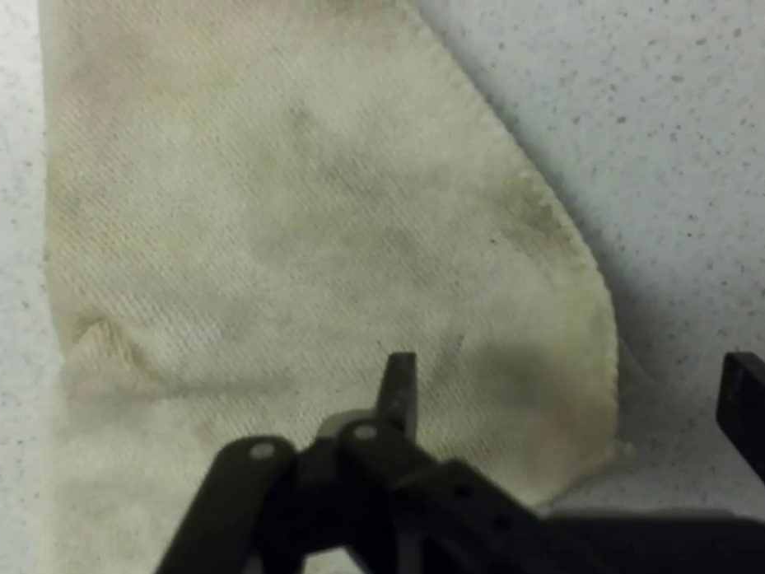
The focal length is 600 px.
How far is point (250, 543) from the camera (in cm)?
8.8
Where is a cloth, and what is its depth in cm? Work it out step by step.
Location: (306, 223)
Edge pixels: (49, 296), (608, 296)
Apparent size = 608 − 49 = 559 px
Real size ≈ 18.1 cm
Depth = focal length × real size / apparent size = 600 × 18.1 / 559 = 19.4 cm
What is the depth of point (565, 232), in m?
0.188
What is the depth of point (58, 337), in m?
0.201
